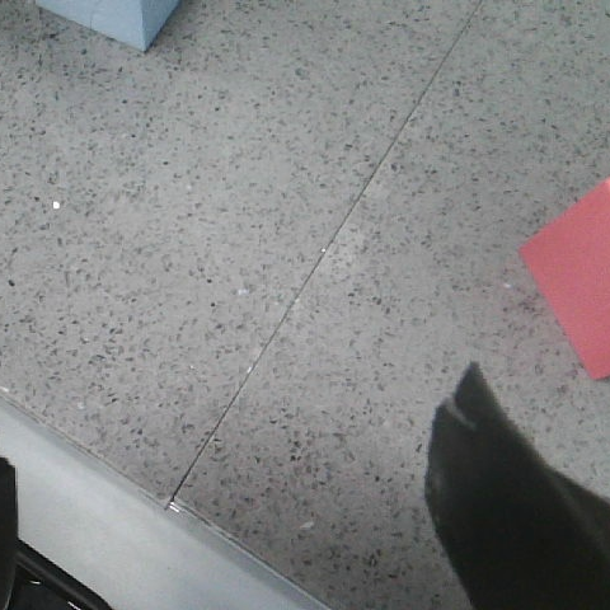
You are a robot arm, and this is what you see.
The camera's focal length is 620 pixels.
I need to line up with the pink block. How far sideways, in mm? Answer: Close to 139 millimetres to the right.
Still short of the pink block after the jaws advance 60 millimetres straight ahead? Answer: yes
